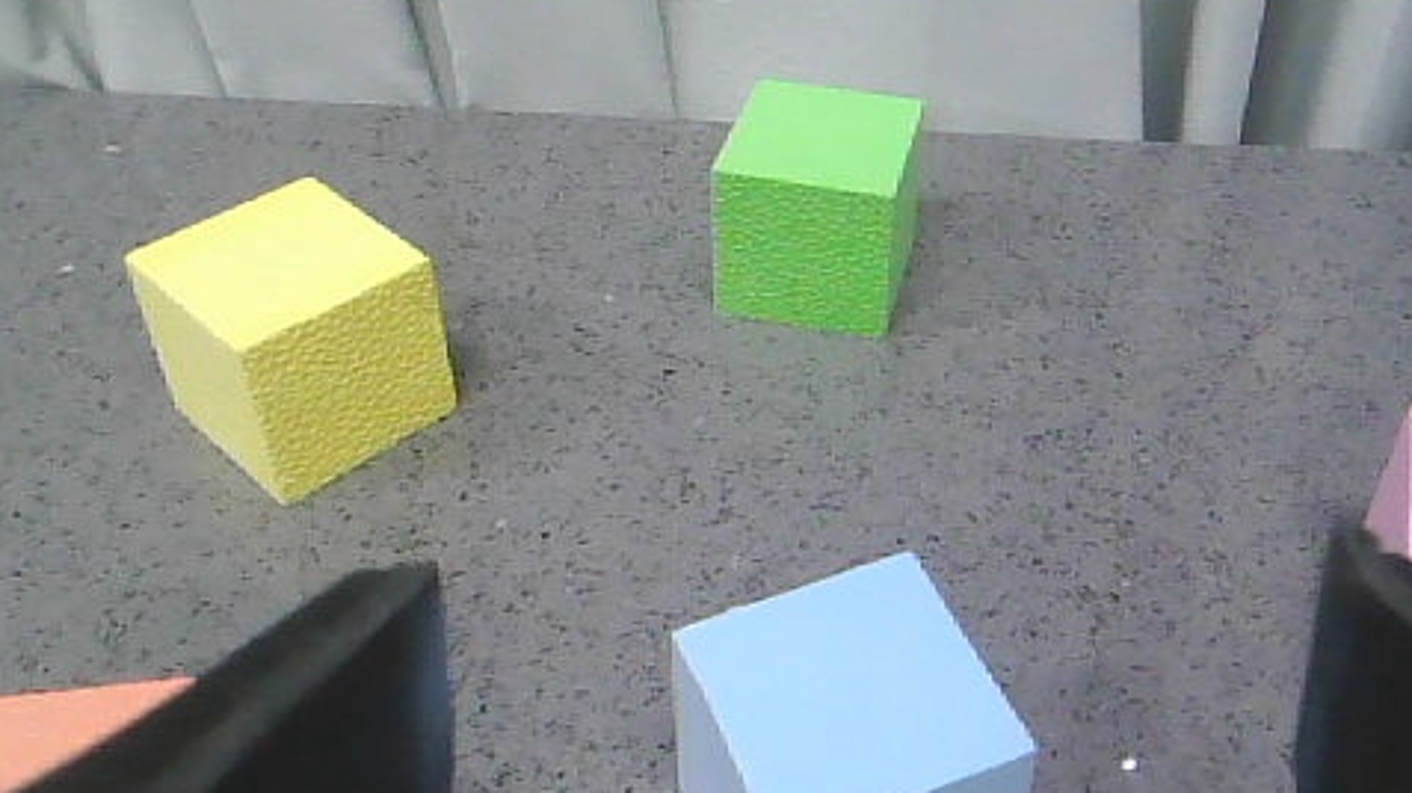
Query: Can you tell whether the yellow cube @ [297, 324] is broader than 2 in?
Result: yes
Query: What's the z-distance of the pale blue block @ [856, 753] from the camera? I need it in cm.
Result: About 29.8 cm from the camera.
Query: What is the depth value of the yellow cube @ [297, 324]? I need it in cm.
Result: 39.7 cm from the camera.
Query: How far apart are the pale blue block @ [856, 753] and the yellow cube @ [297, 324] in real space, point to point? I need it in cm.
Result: That's roughly 20.2 cm.
